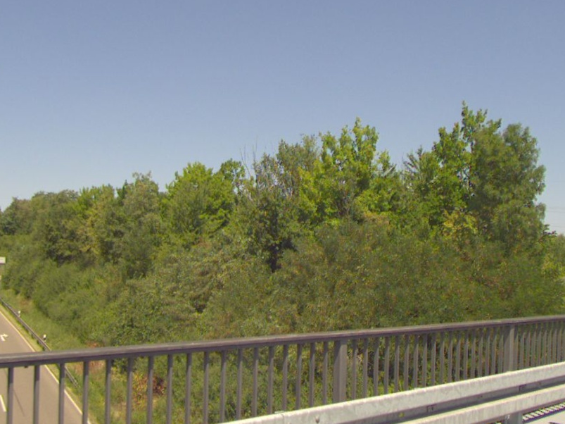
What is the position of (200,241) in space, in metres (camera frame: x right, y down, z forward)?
(-6.65, 2.29, 55.95)

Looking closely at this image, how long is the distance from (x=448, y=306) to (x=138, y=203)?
49.5m

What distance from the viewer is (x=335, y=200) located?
4638 cm

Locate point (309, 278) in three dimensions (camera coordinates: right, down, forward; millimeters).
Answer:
(1250, 3081, 33739)

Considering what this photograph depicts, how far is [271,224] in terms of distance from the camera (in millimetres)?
43057

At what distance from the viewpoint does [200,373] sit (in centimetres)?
3600

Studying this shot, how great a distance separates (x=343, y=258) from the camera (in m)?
33.1

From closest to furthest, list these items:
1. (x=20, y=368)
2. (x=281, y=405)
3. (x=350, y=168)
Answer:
(x=281, y=405), (x=350, y=168), (x=20, y=368)

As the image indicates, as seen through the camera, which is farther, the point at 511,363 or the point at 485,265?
the point at 485,265

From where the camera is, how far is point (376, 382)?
27.1m

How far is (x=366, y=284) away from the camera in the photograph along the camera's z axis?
30.9 m

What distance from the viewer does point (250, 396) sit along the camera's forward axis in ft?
100

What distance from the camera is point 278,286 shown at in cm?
3427

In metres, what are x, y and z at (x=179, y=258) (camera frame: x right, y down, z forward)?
(-8.05, 3.48, 53.77)

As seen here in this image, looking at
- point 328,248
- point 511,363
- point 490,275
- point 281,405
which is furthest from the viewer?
point 328,248

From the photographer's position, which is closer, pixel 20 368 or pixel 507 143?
pixel 507 143

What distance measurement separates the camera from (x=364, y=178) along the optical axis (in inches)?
1890

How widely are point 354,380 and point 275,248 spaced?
17521mm

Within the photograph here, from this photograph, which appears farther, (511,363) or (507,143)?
(507,143)

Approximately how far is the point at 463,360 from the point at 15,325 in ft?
229

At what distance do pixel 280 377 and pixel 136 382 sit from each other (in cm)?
1057

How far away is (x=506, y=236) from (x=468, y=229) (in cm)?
177

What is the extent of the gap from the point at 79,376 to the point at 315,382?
23.9 m
